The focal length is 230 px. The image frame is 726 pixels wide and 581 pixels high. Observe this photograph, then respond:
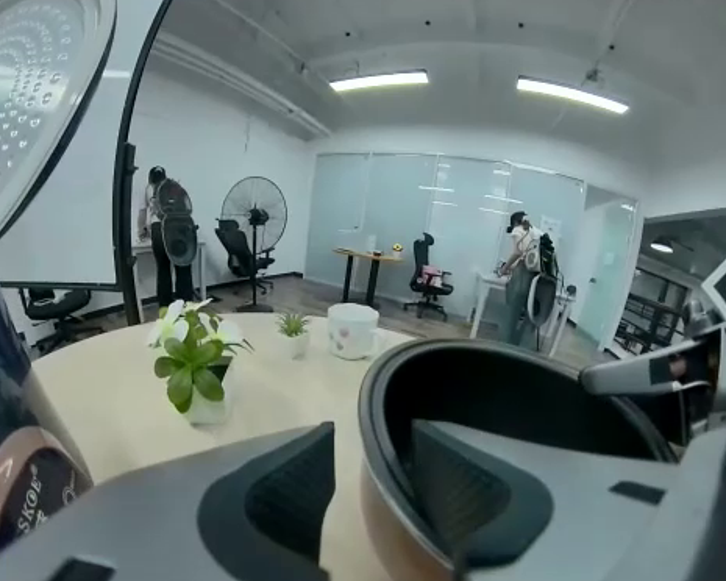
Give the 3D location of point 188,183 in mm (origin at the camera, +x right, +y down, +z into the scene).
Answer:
(-2110, -1326, 2380)

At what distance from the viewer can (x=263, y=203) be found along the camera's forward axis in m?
2.29

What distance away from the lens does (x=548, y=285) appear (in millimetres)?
1674

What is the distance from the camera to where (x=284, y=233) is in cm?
395.9

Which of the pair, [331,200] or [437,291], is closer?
[437,291]

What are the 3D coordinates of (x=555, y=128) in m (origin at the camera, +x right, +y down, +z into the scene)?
(2.755, -2.420, 2.495)

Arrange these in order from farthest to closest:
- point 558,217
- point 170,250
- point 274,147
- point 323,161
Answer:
1. point 323,161
2. point 274,147
3. point 558,217
4. point 170,250

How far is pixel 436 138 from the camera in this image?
10.630 ft

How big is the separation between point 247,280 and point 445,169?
136.71 inches

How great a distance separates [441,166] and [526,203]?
1.37 meters

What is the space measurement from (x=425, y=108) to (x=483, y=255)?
2514mm

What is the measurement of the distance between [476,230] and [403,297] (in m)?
1.53

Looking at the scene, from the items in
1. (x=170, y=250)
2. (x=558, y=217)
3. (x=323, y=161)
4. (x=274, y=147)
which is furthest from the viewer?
(x=323, y=161)

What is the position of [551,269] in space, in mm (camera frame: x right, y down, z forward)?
(1594, -203, 1673)

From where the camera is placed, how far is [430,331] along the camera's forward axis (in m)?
2.66

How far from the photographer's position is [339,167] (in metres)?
3.92

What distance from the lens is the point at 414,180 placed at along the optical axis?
3.47 meters

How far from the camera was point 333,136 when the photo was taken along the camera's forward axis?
3894mm

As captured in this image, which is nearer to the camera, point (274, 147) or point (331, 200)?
point (274, 147)

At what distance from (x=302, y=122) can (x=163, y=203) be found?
2.78 meters

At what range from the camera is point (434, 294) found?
3.20 m

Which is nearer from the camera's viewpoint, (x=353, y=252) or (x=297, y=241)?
(x=353, y=252)

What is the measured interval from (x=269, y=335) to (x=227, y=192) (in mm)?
3245
